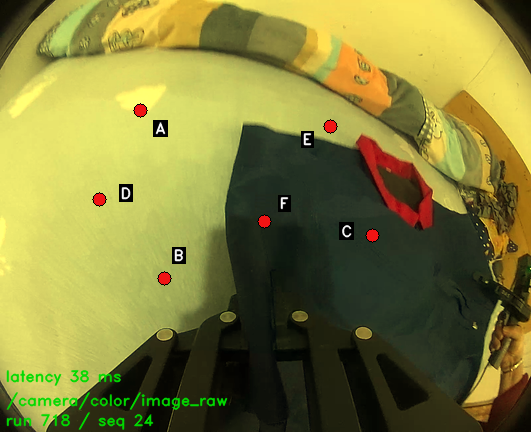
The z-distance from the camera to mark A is 7 inches.
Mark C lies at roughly 7 inches from the camera.
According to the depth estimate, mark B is 4 inches from the camera.
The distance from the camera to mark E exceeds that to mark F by 6 inches.
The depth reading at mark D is 5 inches.
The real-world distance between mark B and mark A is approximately 8 inches.
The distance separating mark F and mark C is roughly 4 inches.
